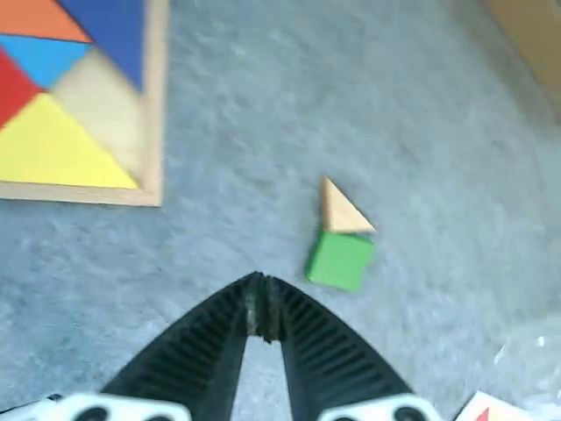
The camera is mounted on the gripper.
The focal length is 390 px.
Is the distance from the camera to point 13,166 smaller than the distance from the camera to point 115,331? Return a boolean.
True
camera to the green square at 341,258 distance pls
25 cm.
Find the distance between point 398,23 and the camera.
23 cm.
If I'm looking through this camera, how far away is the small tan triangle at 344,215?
25 cm.
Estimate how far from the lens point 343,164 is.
25 cm.
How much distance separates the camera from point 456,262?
28 cm.
